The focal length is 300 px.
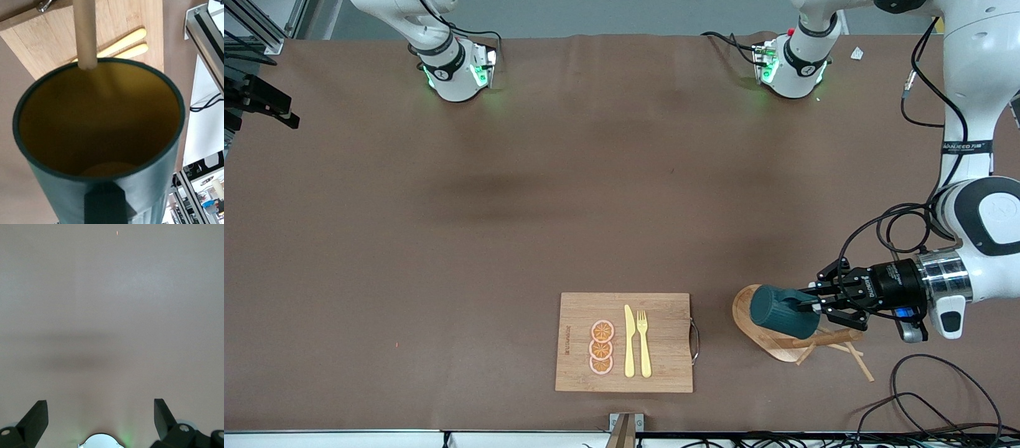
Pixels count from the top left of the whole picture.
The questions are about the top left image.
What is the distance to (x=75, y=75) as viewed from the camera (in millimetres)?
172

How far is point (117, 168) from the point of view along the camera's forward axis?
217mm

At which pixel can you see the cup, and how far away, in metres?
[104, 157], 0.217 metres

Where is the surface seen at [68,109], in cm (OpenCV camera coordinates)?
(-2.6, -0.1, 18.4)

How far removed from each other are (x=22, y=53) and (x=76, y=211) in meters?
0.378

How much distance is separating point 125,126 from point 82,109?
0.030 metres

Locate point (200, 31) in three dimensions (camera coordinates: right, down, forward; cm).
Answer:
(15.5, -14.1, 53.5)

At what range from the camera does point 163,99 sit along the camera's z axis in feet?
0.535

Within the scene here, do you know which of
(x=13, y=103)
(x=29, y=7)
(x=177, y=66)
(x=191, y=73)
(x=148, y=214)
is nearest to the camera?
(x=148, y=214)

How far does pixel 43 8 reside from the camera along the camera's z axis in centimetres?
42.1

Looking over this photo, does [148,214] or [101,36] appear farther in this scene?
[101,36]

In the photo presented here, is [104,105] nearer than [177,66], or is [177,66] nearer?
[104,105]

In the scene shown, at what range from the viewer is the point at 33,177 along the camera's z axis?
95.3cm

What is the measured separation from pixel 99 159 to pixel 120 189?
0.317ft

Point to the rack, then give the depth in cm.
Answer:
(83,7), 13.7 cm

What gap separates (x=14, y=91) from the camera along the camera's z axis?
56.6 cm

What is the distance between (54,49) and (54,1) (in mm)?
80

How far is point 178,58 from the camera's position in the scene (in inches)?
25.94

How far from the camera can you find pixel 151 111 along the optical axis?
0.577ft
